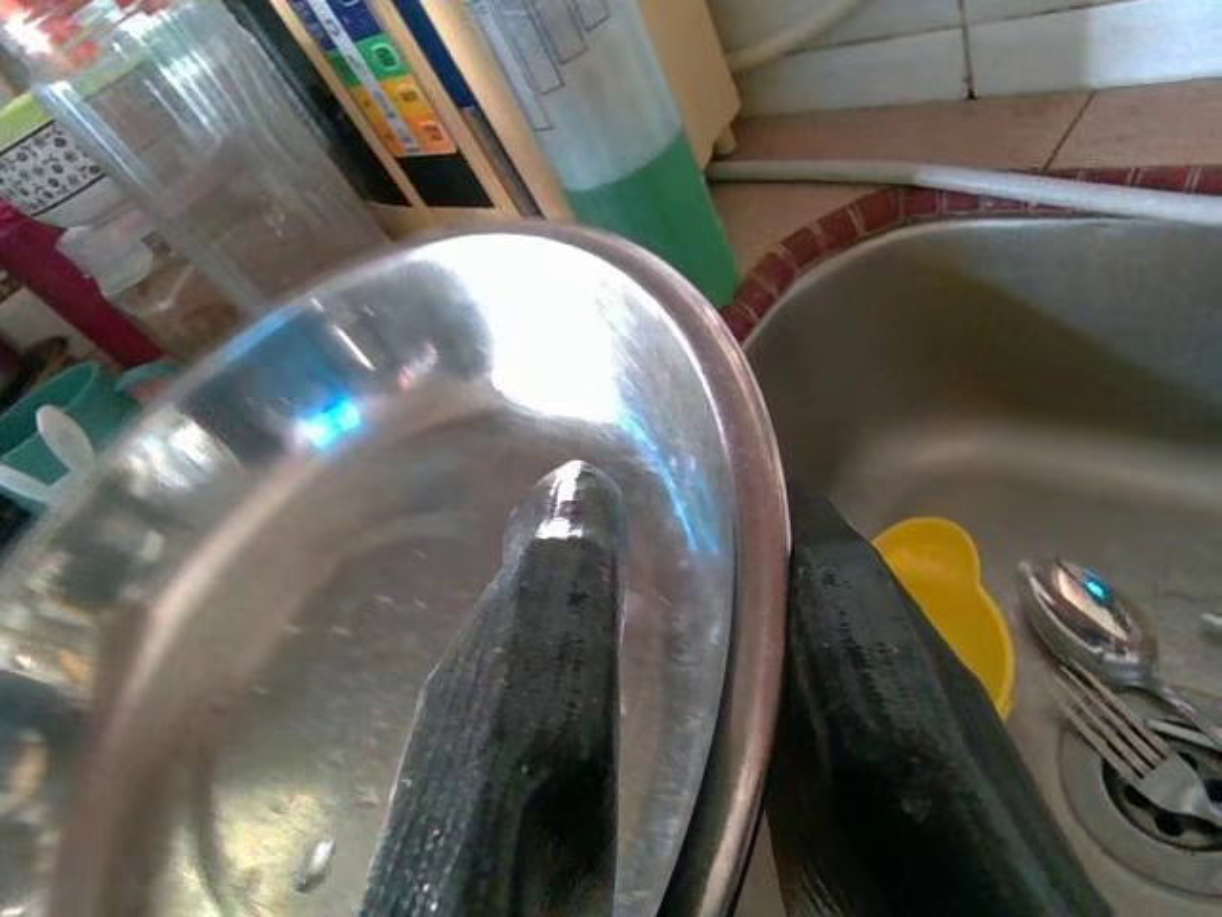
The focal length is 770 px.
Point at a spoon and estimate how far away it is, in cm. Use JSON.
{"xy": [1079, 616], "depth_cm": 33.9}
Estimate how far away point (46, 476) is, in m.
0.385
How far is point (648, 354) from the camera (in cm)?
12.5
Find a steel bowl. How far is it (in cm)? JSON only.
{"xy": [249, 593], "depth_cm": 18.7}
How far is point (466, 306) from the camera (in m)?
0.164
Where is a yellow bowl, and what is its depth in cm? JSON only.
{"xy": [930, 554], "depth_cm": 35.3}
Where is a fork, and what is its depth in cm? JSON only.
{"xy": [1114, 730], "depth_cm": 32.1}
